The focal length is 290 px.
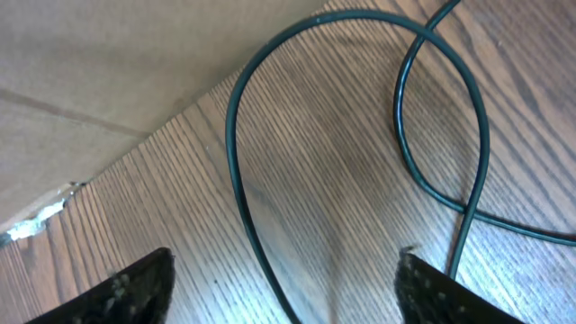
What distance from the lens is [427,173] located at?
17.0 centimetres

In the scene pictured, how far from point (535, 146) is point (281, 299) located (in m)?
0.170

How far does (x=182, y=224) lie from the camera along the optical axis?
0.210 meters

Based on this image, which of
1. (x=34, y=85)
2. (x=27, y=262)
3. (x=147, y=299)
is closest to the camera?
(x=147, y=299)

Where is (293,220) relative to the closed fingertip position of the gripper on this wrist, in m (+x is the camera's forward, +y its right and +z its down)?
(0.094, 0.004, 0.004)

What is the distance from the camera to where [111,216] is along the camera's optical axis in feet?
0.744

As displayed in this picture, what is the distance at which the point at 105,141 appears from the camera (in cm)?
20.4

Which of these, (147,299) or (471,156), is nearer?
(147,299)

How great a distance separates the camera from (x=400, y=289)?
93 mm

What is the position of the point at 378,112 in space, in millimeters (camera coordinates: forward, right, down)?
(179, 55, -31)

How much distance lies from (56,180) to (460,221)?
0.273m

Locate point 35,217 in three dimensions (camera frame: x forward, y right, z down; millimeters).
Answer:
(238, -208, 45)

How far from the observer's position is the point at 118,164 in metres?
0.228

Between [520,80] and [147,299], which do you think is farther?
[520,80]

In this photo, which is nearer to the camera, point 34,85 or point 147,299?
point 147,299

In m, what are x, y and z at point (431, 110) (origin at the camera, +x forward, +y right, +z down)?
(0.171, 0.084, -0.031)

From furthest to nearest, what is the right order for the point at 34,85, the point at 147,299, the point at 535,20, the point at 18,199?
the point at 18,199, the point at 535,20, the point at 34,85, the point at 147,299

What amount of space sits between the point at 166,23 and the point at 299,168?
111 millimetres

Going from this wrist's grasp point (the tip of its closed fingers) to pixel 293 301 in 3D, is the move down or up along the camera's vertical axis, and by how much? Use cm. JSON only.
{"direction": "down", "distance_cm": 5.5}

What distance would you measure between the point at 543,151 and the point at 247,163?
170 mm

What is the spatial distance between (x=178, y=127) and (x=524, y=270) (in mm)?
232

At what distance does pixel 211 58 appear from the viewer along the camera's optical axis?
19.0cm

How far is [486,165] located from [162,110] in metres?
0.208

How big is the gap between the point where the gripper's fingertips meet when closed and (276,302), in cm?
10.9

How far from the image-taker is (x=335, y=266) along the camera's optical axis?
0.180 m

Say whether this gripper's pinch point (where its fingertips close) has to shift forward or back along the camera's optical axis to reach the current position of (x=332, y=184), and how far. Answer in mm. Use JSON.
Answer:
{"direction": "forward", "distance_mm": 89}

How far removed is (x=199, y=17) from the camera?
159 mm
